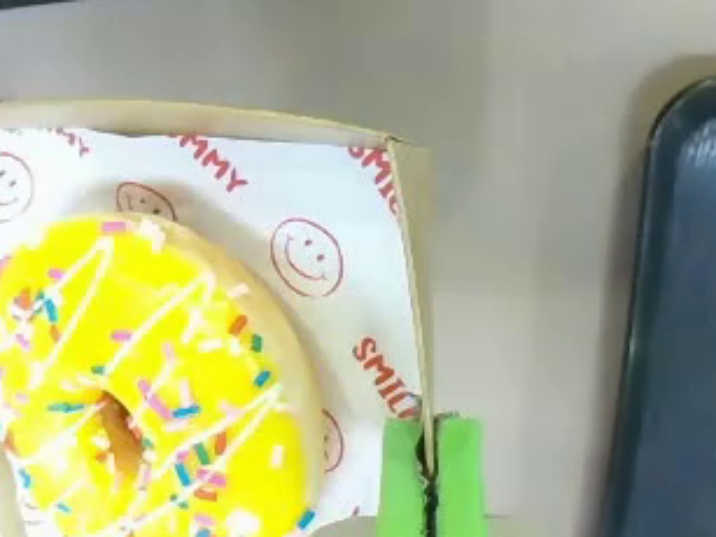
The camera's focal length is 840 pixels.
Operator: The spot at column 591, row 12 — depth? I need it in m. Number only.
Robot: 0.318
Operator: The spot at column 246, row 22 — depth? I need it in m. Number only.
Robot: 0.340
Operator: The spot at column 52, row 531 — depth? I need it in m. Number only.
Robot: 0.206
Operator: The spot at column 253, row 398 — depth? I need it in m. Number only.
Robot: 0.160
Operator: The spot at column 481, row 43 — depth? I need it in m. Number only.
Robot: 0.329
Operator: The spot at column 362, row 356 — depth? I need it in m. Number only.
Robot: 0.164
